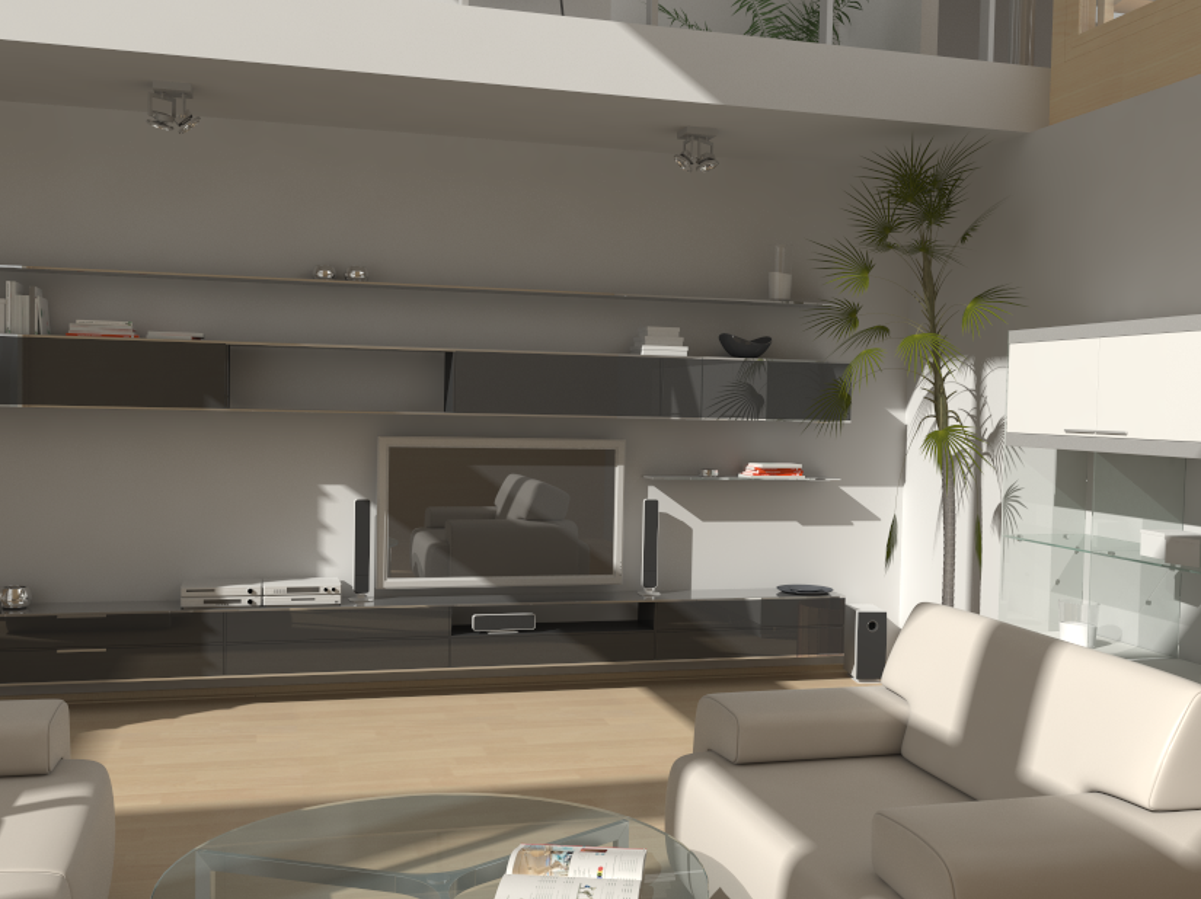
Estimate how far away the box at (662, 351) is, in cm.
645.7
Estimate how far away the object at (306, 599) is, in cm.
602.9
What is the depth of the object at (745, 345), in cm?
657.9
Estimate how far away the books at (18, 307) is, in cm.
564.6
